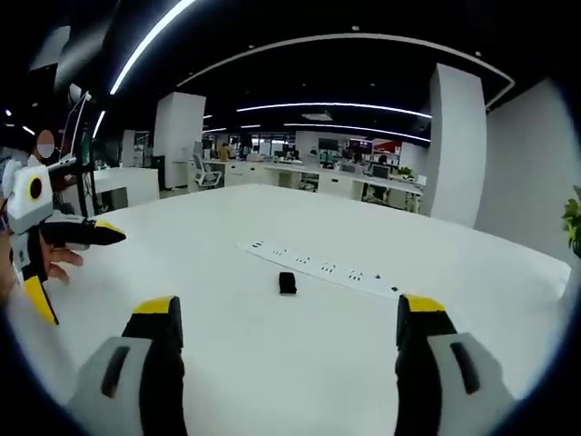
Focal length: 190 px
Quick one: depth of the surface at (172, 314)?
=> 7.3cm
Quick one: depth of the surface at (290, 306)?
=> 19.2cm
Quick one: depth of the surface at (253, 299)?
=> 19.8cm
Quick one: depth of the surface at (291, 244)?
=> 33.9cm
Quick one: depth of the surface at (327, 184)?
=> 206.5cm
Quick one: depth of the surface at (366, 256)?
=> 31.0cm
